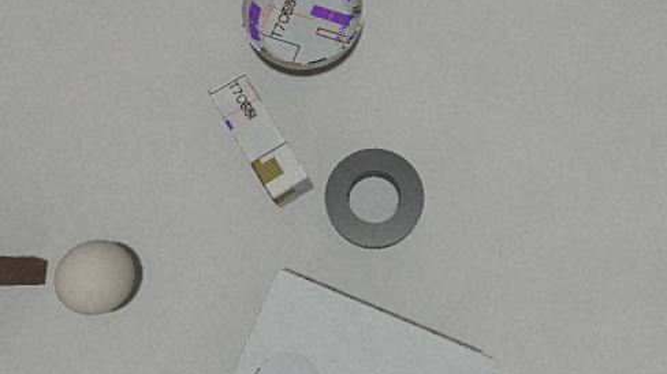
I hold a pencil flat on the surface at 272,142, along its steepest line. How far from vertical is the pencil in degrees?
Approx. 90 degrees.

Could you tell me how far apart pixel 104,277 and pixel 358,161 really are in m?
Approx. 0.158 meters.

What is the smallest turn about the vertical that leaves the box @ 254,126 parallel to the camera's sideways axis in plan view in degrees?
Approx. 58 degrees.

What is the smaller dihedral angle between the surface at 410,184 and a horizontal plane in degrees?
Approx. 0 degrees.

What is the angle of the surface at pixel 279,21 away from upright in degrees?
Approx. 90 degrees.

